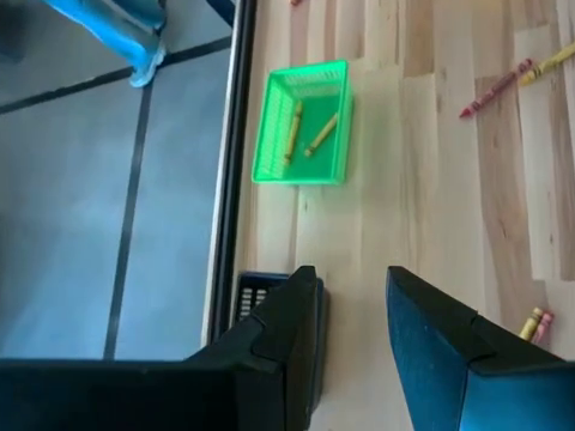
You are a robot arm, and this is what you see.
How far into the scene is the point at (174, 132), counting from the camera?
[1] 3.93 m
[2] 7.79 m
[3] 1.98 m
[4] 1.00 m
[3] 1.98 m
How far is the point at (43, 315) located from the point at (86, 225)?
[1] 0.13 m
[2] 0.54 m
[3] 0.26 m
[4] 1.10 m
[2] 0.54 m
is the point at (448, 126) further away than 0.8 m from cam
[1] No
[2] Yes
[1] No
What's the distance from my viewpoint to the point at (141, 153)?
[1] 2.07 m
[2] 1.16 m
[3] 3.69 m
[1] 2.07 m
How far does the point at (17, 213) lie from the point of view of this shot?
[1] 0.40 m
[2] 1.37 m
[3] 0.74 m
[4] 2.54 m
[4] 2.54 m
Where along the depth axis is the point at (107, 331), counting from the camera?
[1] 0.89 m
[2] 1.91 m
[2] 1.91 m
